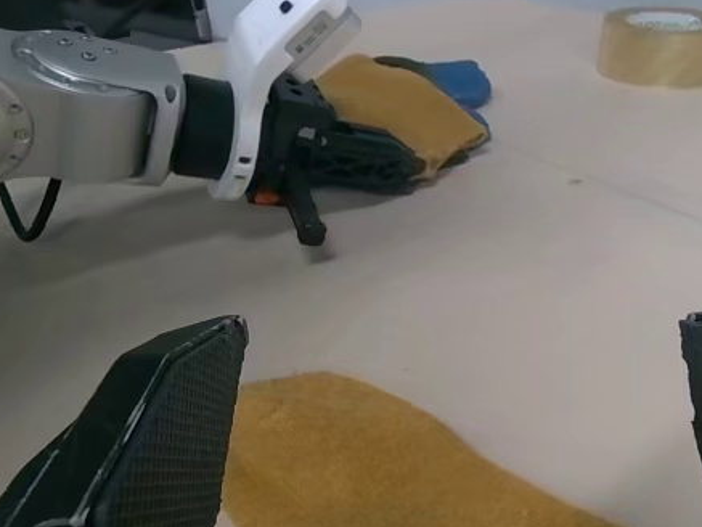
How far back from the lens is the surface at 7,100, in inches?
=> 9.9 in
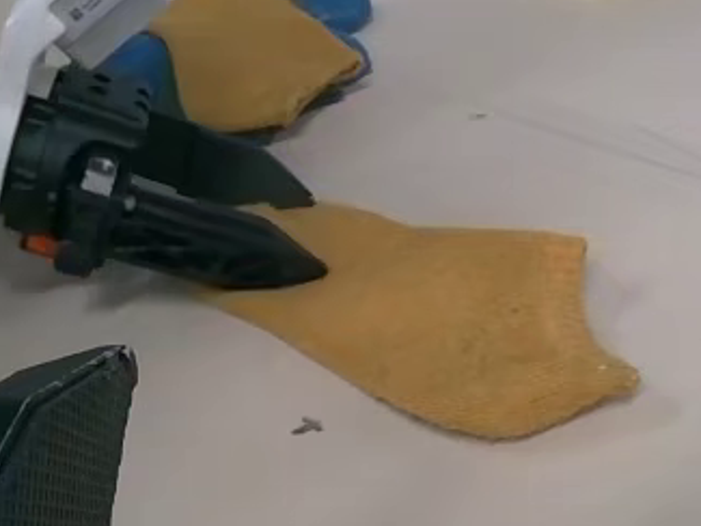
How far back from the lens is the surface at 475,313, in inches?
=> 10.6 in
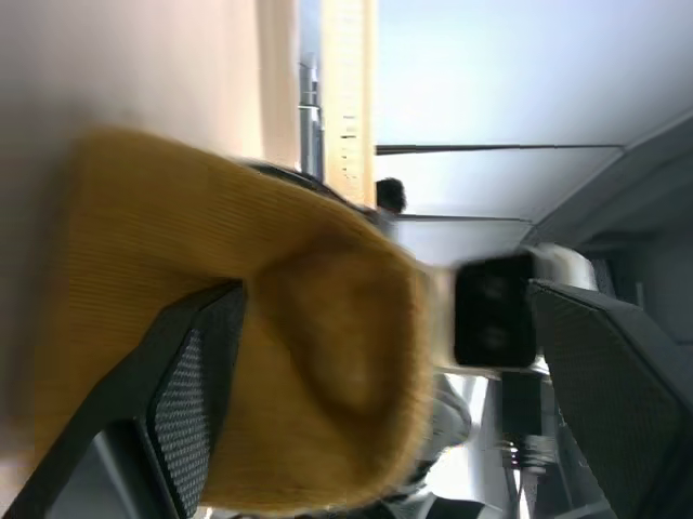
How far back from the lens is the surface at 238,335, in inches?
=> 3.7 in
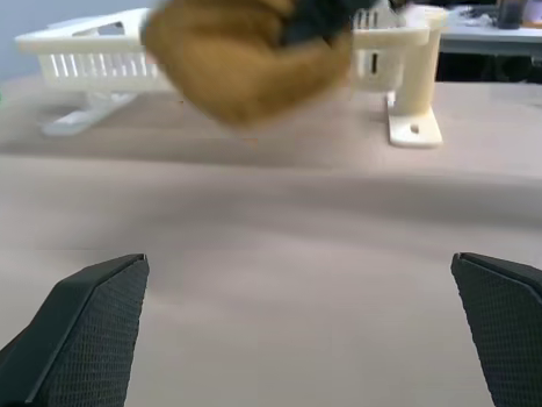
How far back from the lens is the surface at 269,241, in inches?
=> 10.5 in
